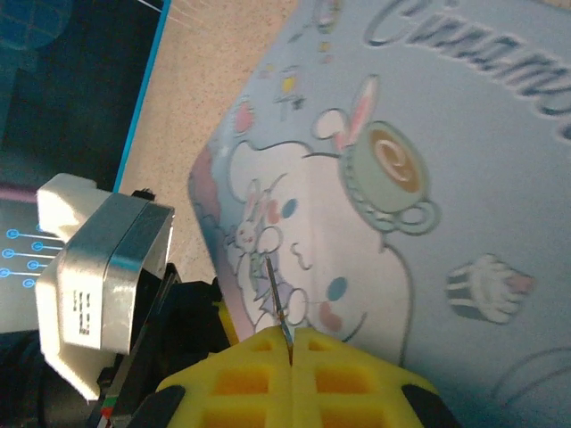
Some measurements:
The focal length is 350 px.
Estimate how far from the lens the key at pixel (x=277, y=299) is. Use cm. ~11.6cm
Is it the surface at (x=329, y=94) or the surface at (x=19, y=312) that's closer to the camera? The surface at (x=329, y=94)
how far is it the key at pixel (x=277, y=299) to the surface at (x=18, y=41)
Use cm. ~64.1cm
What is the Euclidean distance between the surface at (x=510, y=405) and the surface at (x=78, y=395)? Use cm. ~15.9cm
